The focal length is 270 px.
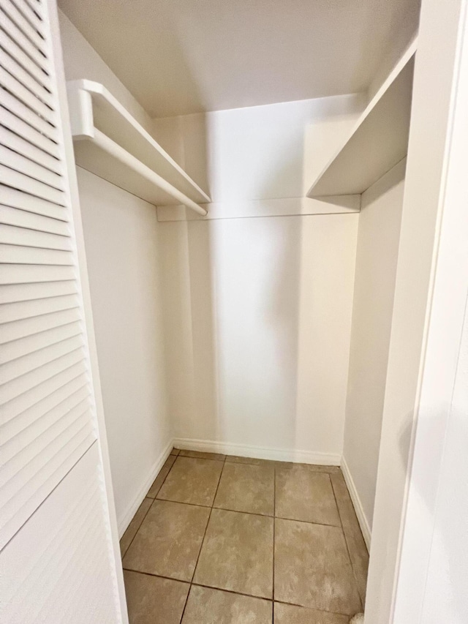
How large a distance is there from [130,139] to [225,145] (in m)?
0.86

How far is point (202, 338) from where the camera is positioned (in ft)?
6.38

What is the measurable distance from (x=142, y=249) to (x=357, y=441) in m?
1.70

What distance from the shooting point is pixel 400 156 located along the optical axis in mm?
1113

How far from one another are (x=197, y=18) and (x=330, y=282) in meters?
1.39

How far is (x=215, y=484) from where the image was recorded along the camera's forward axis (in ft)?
5.82

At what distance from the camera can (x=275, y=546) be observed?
1377 millimetres

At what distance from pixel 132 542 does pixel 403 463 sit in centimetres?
146

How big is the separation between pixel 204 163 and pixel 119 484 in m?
1.93

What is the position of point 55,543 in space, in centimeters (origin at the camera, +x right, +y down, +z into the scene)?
(-42, 54, 64)

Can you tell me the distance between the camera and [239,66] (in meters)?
1.31

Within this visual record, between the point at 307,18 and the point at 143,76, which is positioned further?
the point at 143,76

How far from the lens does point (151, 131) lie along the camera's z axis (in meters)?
1.72

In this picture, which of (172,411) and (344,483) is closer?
(344,483)

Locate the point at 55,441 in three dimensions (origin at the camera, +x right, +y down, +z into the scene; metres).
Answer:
(-0.42, 0.31, 0.65)

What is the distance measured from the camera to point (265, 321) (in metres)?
1.84

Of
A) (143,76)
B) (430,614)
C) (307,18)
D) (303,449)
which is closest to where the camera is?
(430,614)

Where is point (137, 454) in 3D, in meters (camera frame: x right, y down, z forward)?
(-0.58, 0.85, 1.63)

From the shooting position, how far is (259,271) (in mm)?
1785

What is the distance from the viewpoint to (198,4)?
3.33 ft

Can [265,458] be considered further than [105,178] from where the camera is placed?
Yes

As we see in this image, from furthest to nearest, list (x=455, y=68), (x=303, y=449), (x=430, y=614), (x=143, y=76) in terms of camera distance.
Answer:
(x=303, y=449)
(x=143, y=76)
(x=430, y=614)
(x=455, y=68)

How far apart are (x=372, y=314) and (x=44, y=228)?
1404mm
